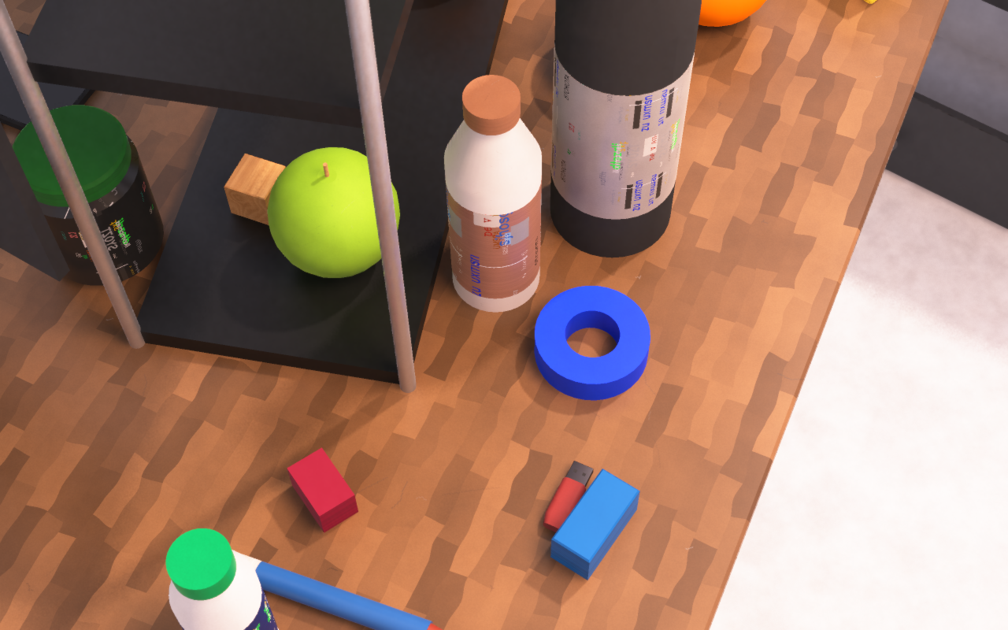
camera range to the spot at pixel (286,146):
92.4 centimetres
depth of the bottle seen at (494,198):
77.5 centimetres
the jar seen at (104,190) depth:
81.5 centimetres
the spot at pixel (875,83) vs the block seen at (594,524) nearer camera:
the block seen at (594,524)
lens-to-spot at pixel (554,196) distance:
88.2 centimetres
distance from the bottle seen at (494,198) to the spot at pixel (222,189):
21.6 centimetres
